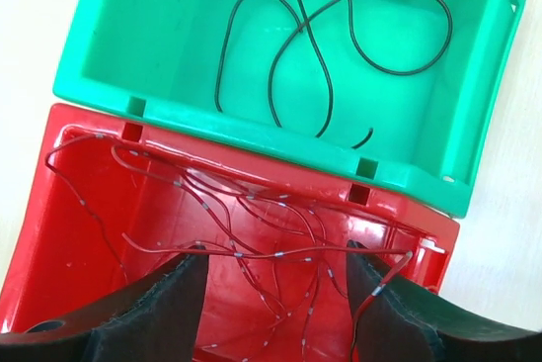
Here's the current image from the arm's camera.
Do you know how far the fingertips are from the red bin at (34,249)?
a. 0.09 metres b. 0.17 metres
a. 0.09 metres
